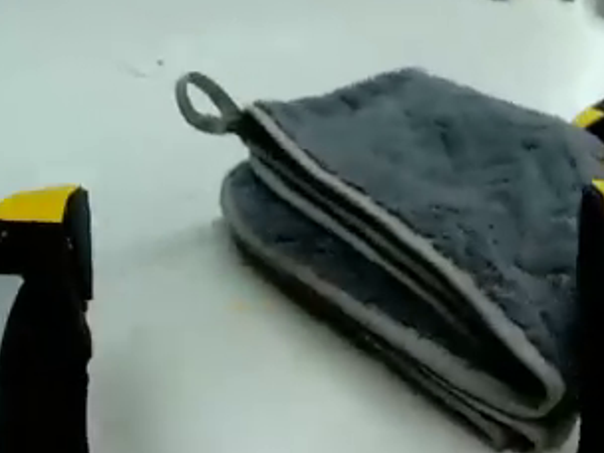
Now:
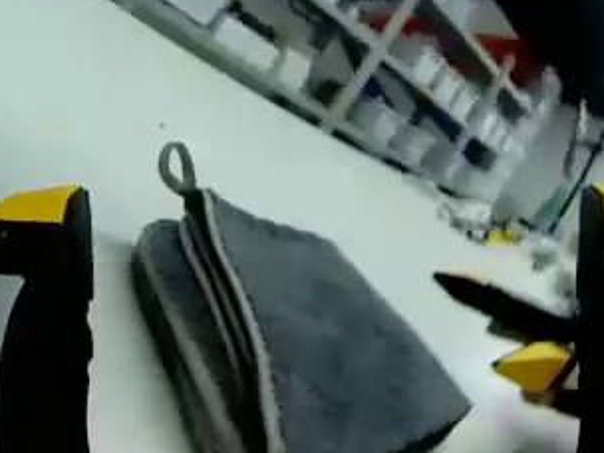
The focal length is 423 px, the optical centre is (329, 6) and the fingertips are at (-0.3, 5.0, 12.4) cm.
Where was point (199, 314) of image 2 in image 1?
[345, 261]
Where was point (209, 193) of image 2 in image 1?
[260, 108]
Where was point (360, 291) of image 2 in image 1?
[476, 107]
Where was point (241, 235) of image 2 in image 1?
[326, 132]
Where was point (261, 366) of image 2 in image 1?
[451, 275]
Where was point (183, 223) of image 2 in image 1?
[256, 161]
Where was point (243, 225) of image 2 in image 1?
[319, 118]
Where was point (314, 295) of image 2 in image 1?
[440, 145]
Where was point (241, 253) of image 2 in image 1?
[339, 154]
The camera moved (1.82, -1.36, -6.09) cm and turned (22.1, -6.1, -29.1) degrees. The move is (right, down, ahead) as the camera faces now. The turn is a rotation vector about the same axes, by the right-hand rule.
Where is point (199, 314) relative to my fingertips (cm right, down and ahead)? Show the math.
Same point in image 1: (345, 261)
Lens distortion: too large to triangulate
Depth by eye ≈ 15.4 cm
Right of the camera ≈ -6.1 cm
Down from the camera ≈ 14.6 cm
From the fingertips = (right, down, depth) - fingertips = (-6.1, 14.6, 15.4) - (-0.3, 5.0, 12.4) = (-5.8, 9.6, 3.0) cm
Would closing now pinch that exact spot? no
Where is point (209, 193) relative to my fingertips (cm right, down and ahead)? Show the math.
Same point in image 1: (260, 108)
Lens distortion: too large to triangulate
Depth by eye ≈ 22.6 cm
Right of the camera ≈ -7.1 cm
Down from the camera ≈ 11.1 cm
From the fingertips = (right, down, depth) - fingertips = (-7.1, 11.1, 22.6) - (-0.3, 5.0, 12.4) = (-6.8, 6.1, 10.2) cm
Would closing now pinch that exact spot? no
